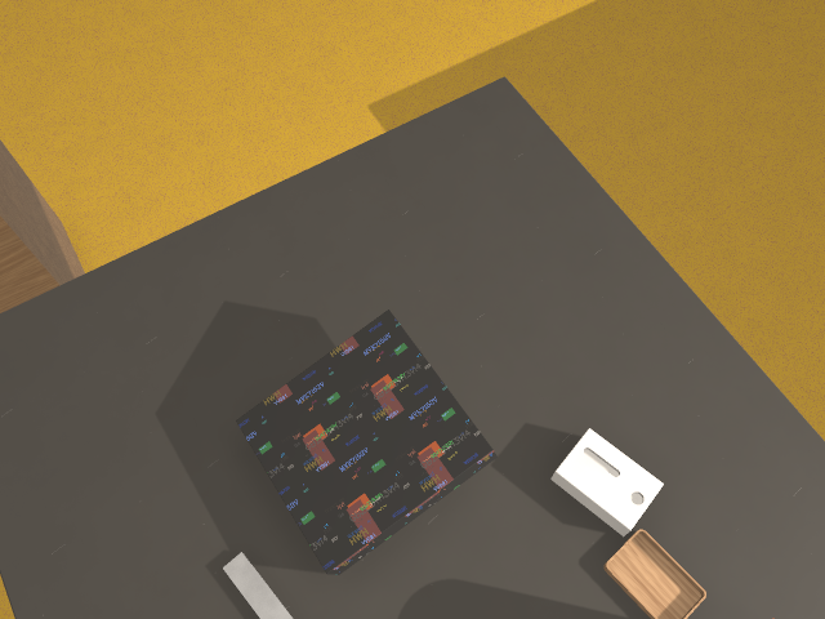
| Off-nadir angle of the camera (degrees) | 27 |
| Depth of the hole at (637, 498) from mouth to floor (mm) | 5 |
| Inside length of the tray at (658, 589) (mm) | 74 |
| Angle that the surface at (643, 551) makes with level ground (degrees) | 0 |
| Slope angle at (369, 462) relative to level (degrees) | 13 |
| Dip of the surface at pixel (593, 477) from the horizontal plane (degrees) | 0 |
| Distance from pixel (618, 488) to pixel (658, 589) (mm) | 94 |
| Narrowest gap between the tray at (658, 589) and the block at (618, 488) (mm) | 5 |
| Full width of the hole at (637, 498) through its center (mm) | 12 |
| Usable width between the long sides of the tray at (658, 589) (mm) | 47 |
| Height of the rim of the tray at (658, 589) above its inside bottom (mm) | 9 |
